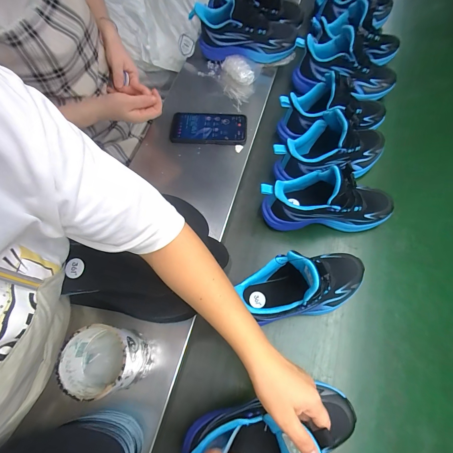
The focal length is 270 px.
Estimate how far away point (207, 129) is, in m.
0.595
